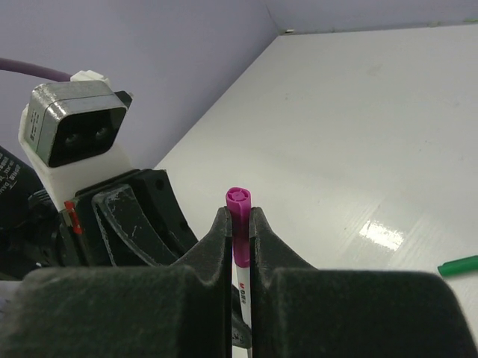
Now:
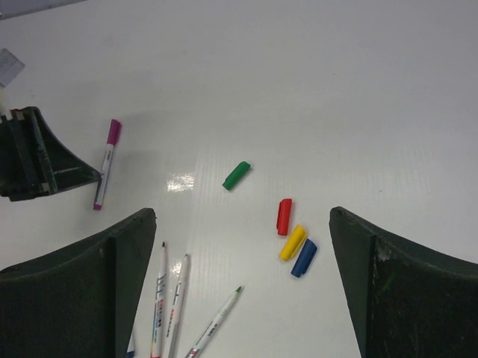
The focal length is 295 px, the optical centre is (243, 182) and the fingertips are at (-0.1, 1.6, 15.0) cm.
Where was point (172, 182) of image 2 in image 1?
[376, 228]
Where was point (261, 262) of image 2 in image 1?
out of view
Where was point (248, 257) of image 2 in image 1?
out of view
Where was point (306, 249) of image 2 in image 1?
out of view
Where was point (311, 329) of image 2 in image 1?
out of view
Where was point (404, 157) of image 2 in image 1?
out of view
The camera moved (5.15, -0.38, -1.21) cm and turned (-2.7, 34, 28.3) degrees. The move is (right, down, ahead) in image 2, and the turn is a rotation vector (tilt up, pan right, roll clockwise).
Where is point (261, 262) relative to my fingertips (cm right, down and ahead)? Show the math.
Match in image 1: out of view, so can't triangulate
Depth by eye: about 33.0 cm
Right of the camera = (x - centre x) * depth / focal length = (261 - 243) * 33.0 / 295 = 2.0 cm
Down from the camera = (y - centre y) * depth / focal length = (262 - 182) * 33.0 / 295 = 8.9 cm
Offset = (right, down, depth) - fingertips = (2.0, 8.9, 33.0) - (-0.1, 1.6, 15.0) = (2.1, 7.3, 18.0) cm
Between the fingers? no
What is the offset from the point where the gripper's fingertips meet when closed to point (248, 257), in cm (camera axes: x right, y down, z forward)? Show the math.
Match in image 1: out of view, so can't triangulate
Depth by eye: about 33.5 cm
Right of the camera = (x - centre x) * depth / focal length = (248 - 243) * 33.5 / 295 = 0.6 cm
Down from the camera = (y - centre y) * depth / focal length = (257 - 182) * 33.5 / 295 = 8.5 cm
Offset = (right, down, depth) - fingertips = (0.6, 8.5, 33.5) - (-0.1, 1.6, 15.0) = (0.7, 6.9, 18.5) cm
Between the fingers? no
